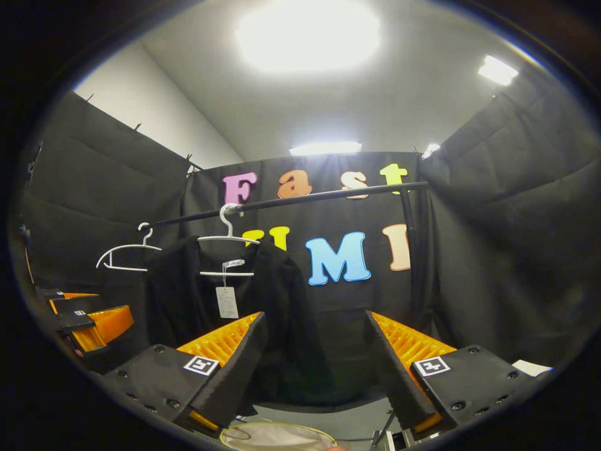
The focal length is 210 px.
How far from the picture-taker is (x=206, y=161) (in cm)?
224.3

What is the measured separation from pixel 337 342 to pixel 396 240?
2.415 ft

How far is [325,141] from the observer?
2.632m

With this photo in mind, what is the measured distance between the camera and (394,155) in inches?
50.29

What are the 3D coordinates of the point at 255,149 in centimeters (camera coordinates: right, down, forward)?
(-70.2, -131.6, 282.9)

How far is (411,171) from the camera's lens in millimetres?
1193

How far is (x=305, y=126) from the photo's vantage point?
235.2 cm

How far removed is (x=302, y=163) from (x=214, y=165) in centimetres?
156.9

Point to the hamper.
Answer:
(275, 437)

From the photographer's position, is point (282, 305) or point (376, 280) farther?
point (376, 280)

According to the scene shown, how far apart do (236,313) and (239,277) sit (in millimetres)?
116

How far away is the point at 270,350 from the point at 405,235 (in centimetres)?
98.3

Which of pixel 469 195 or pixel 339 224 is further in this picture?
pixel 339 224

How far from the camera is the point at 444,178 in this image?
0.916m

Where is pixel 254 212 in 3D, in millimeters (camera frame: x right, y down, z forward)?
(-299, -95, 1277)

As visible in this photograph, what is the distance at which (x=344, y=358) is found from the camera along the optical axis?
86.8 cm

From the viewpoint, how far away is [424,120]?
190.7 centimetres
